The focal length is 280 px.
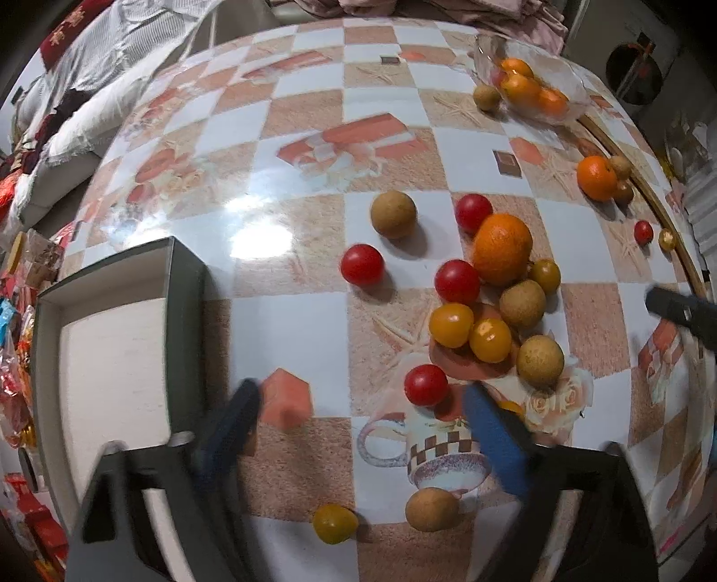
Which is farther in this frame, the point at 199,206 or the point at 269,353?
the point at 199,206

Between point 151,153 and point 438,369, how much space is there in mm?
318

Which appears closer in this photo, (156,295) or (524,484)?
(524,484)

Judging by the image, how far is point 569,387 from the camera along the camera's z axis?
12.5 centimetres

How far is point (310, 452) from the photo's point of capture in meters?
0.125

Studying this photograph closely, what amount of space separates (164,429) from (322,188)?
0.589ft

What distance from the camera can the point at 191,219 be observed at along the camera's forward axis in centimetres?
16.2

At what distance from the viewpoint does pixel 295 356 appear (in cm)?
13.7

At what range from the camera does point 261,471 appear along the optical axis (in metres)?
0.122

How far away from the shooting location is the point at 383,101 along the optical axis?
18.3 cm

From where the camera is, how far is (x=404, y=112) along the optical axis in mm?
178

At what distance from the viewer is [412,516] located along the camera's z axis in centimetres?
10.0

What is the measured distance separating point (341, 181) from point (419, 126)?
0.080 m

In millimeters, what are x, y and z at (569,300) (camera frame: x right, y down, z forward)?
(131, -4, 138)

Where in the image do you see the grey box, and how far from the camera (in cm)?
[183,323], 11.8 cm

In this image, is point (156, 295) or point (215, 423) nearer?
point (215, 423)

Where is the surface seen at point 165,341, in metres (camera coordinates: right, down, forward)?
(-0.088, 0.016, 0.102)

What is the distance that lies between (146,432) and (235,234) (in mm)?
141
